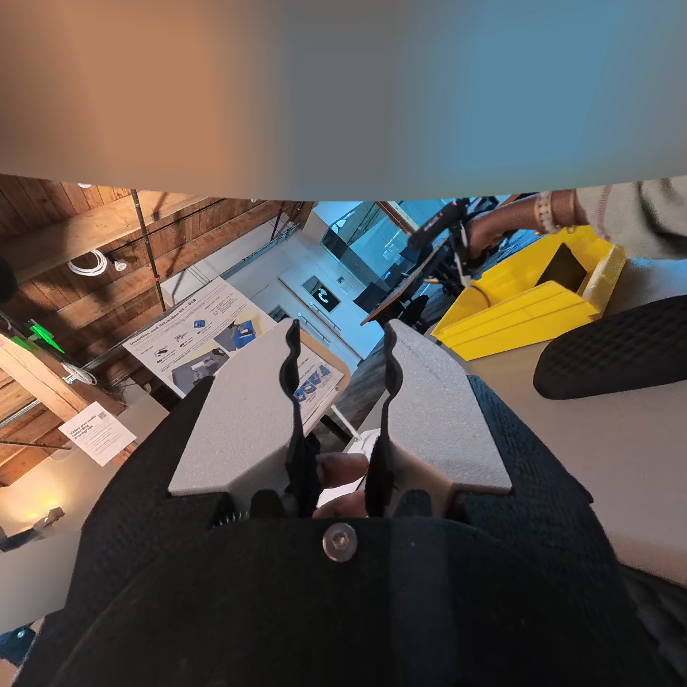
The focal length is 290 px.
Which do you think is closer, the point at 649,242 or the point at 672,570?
the point at 672,570

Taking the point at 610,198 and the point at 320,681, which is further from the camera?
the point at 610,198

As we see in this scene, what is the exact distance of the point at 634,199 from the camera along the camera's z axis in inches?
11.40

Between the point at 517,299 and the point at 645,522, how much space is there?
0.307 m

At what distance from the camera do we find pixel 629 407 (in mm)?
292

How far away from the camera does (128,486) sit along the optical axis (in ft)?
0.203

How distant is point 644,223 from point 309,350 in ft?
2.008

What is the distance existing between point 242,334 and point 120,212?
129.35 inches

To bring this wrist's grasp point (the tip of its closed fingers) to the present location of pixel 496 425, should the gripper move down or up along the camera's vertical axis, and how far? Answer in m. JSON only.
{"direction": "down", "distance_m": 0.031}

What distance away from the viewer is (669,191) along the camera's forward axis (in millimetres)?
267

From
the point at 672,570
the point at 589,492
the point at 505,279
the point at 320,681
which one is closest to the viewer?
the point at 320,681

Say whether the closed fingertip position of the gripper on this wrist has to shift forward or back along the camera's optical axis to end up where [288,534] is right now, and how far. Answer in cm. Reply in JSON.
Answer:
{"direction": "back", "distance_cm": 9.3}

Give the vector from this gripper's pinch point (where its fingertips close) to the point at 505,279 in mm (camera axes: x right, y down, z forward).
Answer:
(373, -137, 520)

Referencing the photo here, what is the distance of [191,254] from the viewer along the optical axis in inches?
174.91

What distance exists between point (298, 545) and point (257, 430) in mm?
31

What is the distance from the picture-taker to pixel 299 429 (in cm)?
7.4

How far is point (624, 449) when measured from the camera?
0.265 metres

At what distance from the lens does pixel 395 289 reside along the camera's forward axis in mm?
3086

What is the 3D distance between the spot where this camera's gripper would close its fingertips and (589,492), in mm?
291

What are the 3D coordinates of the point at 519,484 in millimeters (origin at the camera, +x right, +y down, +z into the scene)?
(38, 30, 62)

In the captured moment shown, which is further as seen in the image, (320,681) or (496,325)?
(496,325)

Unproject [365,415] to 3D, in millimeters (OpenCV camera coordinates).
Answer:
(248, 814, 3253)

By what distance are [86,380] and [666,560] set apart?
4.623m

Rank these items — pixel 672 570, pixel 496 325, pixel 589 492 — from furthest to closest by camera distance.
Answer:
pixel 496 325
pixel 589 492
pixel 672 570

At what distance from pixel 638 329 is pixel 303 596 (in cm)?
45.1

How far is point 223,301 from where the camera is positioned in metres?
0.753

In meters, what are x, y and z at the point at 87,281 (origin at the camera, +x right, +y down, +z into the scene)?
(-3.100, -0.748, 3.495)
